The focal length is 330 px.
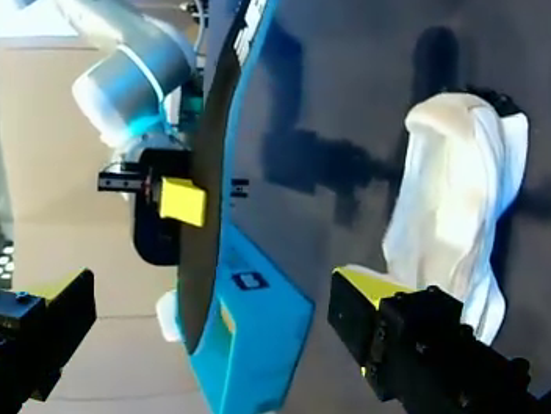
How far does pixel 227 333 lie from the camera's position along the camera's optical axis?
855 millimetres

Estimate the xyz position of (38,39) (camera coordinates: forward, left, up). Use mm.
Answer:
(1523, 1507, 1038)

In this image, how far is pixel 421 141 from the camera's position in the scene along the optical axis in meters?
0.25

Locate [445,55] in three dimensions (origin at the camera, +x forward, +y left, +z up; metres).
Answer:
(0.292, -0.188, 0.146)

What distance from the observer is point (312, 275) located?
0.54 m

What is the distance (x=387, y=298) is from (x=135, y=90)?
404 millimetres

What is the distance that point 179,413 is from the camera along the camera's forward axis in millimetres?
1696

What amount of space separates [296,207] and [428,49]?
340 millimetres

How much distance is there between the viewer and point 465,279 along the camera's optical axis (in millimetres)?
207

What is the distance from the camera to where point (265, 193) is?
0.67 meters

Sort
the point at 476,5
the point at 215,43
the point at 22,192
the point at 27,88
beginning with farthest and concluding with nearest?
1. the point at 22,192
2. the point at 27,88
3. the point at 215,43
4. the point at 476,5

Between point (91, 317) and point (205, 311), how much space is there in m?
0.08

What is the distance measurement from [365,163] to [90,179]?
2.38 meters

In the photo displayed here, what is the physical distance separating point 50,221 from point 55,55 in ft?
4.47

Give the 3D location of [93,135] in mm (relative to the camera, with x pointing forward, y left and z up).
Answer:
(2084, 1305, 486)

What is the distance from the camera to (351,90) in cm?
42.8

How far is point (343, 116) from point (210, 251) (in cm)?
33.8

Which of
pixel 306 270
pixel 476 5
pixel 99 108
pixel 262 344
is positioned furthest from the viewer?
pixel 306 270

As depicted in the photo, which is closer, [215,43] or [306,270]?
[306,270]

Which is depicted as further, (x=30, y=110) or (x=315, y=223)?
(x=30, y=110)

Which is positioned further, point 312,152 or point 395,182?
point 312,152

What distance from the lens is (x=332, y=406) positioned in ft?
1.60

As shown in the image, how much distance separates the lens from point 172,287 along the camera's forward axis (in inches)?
100.75
